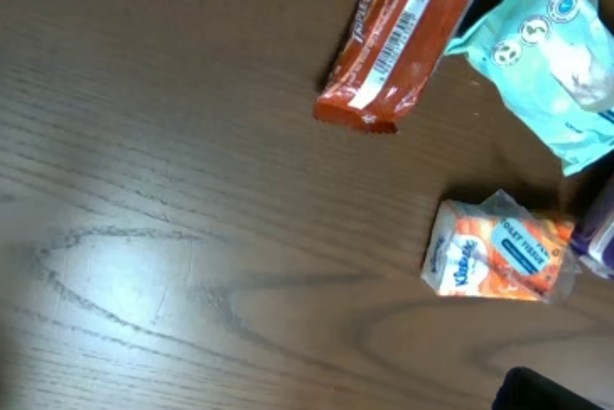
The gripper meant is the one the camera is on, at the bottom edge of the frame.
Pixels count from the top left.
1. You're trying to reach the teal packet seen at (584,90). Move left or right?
For the teal packet seen at (584,90), it's right.
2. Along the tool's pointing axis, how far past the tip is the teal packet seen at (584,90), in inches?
7.7 inches forward.
